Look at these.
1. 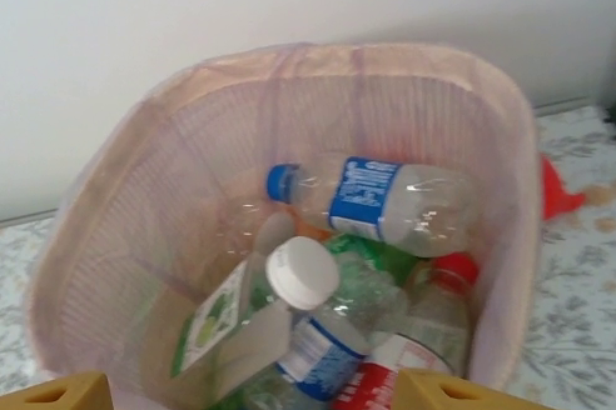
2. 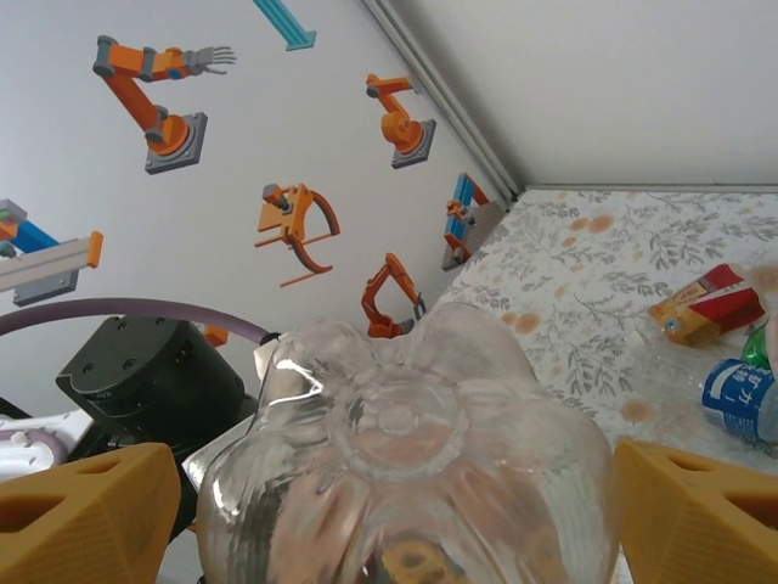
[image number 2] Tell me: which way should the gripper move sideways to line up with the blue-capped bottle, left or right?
Right.
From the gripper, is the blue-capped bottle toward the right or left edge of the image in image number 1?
Right.
